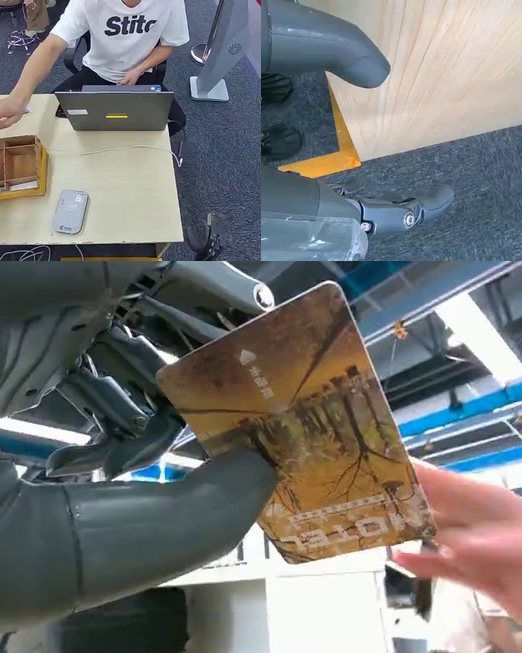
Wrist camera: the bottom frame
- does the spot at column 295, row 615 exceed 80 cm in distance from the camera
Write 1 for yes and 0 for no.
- 0
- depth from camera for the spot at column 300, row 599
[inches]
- 15.5 in.
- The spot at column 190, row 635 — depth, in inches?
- 25.6 in.
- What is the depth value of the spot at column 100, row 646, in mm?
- 569 mm.
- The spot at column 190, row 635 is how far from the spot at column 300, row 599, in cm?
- 35.0 cm.
